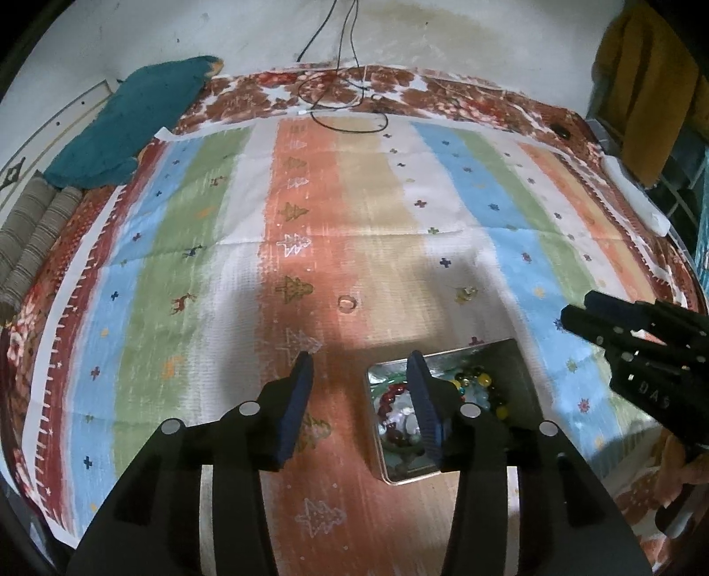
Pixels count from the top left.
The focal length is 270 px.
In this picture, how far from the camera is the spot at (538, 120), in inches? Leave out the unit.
28.4
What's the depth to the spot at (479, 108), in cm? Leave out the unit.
69.1
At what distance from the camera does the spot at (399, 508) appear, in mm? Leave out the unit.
179
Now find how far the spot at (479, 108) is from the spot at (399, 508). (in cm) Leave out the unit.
101.6
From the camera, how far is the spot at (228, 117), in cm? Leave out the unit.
55.2
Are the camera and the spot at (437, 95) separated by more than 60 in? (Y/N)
N
